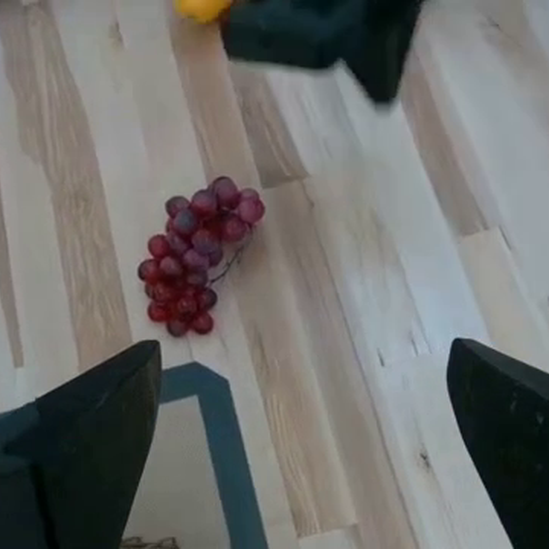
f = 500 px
Input: Figure out whether the dark red fruit near 202,325 lies left or right of the hand.
Output: Left
Input: Is the dark red fruit near 202,325 still farther away than 46 cm along the line the tool tip is pointing?
Output: No
